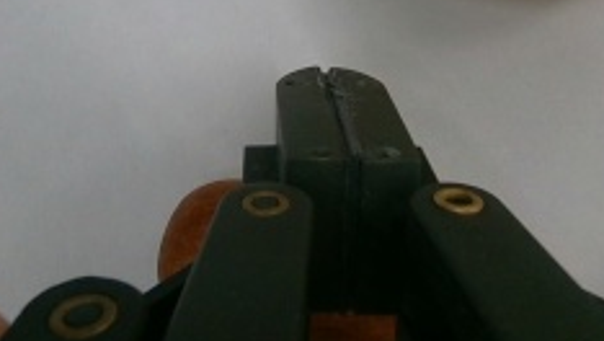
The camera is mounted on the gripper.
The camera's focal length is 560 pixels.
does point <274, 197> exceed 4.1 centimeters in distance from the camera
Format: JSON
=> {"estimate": true}
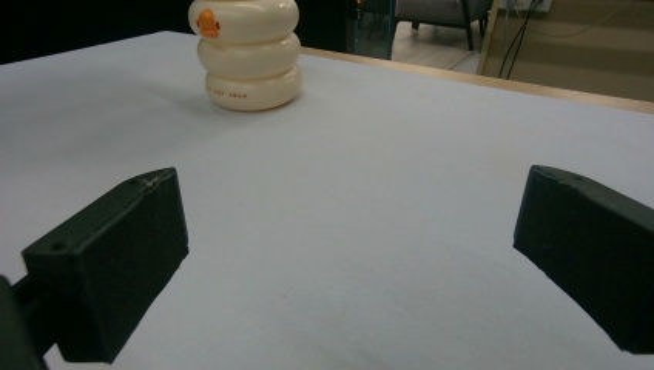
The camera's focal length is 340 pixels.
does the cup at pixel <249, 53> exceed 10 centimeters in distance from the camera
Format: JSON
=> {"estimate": true}
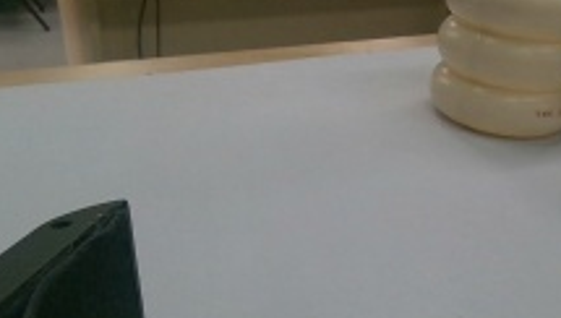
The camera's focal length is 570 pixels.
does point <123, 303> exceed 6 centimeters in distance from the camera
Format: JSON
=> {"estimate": true}
